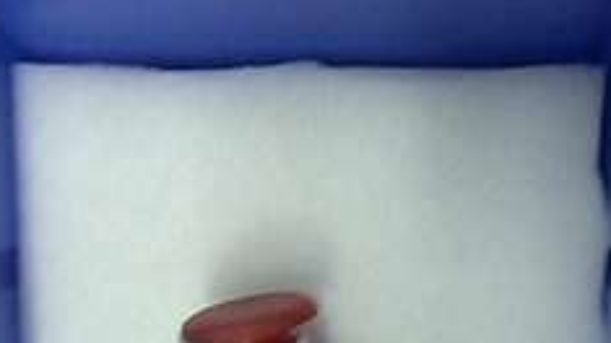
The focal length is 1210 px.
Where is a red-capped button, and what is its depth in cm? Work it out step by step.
Location: (258, 326)
Opposite edges: (182, 342), (316, 312)
Size in the image = sqrt((316 - 182)^2 + (342 - 312)^2) = 137 px
Real size ≈ 3.6 cm
Distance from the camera = focal length * real size / size in the image = 1210 * 3.6 / 137 = 31.8 cm
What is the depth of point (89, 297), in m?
0.352
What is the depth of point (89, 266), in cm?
35.1
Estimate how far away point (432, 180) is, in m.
0.346
